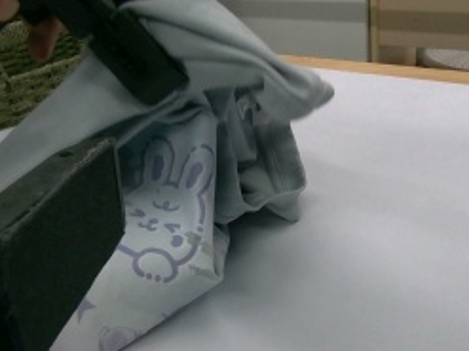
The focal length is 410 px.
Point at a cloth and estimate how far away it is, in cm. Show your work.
Position in the image: (207, 150)
Edges: (73, 73), (225, 257)
Span in the image = √((225 - 73)² + (257 - 73)²) = 239 px
Actual span ≈ 12.7 cm
Distance from the camera = focal length × actual span / span in the image = 410 × 12.7 / 239 = 21.8 cm
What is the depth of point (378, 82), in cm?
47.3
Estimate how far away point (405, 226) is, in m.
0.257
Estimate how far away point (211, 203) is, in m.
0.208
